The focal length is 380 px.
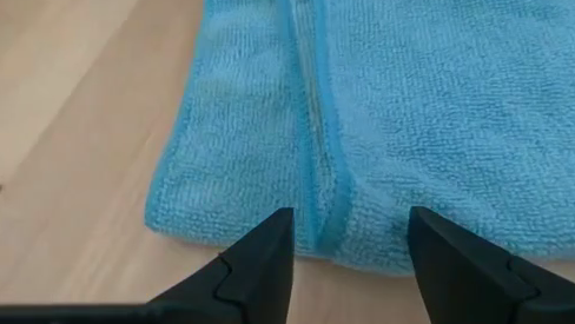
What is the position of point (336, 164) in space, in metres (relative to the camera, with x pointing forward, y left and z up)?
(0.122, -0.016, -0.001)

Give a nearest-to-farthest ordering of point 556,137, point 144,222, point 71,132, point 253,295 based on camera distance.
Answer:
point 253,295, point 556,137, point 144,222, point 71,132

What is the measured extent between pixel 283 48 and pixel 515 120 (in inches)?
3.65

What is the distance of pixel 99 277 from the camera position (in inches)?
5.52

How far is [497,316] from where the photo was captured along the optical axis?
6.1 centimetres

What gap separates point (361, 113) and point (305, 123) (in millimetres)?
20

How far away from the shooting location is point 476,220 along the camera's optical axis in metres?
0.108

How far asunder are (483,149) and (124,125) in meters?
0.140

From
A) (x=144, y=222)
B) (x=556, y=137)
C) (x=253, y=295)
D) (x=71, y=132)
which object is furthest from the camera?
(x=71, y=132)

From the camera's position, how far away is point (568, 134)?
0.384ft

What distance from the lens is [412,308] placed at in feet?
0.389

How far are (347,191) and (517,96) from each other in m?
0.071

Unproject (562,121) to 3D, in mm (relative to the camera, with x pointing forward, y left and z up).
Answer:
(120, -92, 13)

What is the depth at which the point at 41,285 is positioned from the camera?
0.143 meters

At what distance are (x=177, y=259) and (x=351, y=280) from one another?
6.2cm

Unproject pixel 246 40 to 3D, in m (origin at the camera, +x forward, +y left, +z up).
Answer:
(0.165, 0.017, 0.052)

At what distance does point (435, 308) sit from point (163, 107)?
5.17 inches

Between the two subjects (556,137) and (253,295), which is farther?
(556,137)

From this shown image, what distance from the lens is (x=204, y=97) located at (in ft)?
0.512

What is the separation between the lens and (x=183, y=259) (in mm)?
138

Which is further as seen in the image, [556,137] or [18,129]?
[18,129]

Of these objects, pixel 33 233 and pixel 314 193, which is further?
pixel 33 233

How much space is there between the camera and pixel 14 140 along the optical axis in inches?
6.75
